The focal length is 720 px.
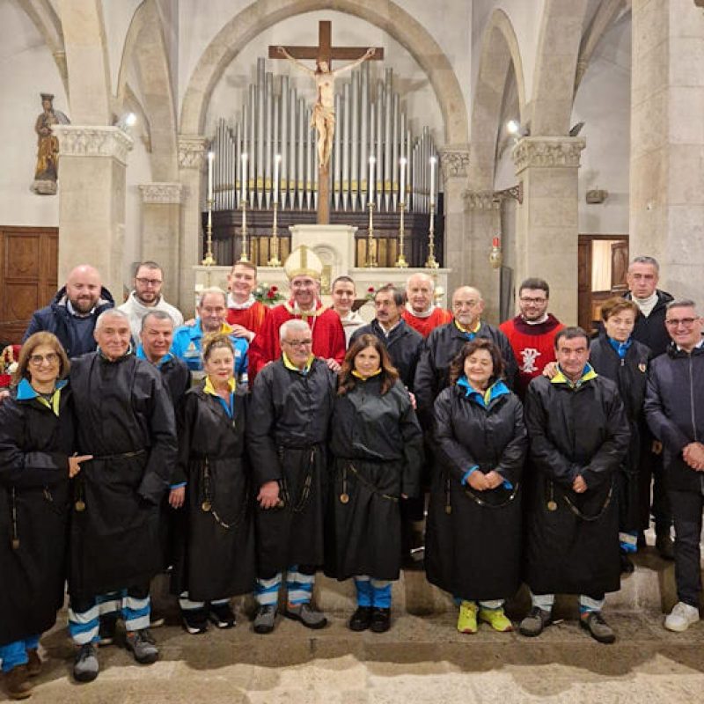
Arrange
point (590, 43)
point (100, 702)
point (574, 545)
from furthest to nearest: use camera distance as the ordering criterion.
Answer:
1. point (590, 43)
2. point (574, 545)
3. point (100, 702)

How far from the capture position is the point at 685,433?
362cm

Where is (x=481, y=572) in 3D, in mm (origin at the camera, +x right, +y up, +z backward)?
(620, -1054, -3426)

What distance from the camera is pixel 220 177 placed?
13.6 meters

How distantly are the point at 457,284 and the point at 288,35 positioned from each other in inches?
236

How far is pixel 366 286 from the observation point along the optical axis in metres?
11.6

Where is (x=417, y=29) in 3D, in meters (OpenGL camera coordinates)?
(1.24, 6.09, -13.53)

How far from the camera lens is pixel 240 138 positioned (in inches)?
536

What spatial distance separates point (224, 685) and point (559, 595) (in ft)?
5.80

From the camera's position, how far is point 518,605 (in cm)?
385

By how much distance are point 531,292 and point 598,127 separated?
1075cm

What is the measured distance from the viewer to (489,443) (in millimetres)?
3432

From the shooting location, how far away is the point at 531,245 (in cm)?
961

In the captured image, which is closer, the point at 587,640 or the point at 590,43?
the point at 587,640

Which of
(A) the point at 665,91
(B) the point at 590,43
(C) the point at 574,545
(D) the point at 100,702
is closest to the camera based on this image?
(D) the point at 100,702

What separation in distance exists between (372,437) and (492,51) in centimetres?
1073

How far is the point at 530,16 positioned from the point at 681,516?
8.36 metres

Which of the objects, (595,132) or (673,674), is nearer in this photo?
(673,674)

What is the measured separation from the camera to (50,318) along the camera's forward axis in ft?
12.4

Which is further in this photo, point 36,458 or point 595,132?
point 595,132

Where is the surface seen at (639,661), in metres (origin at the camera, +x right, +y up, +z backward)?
(1.30, -1.40, -3.25)

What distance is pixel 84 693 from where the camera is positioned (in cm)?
295

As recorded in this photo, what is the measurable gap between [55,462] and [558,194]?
8.22m
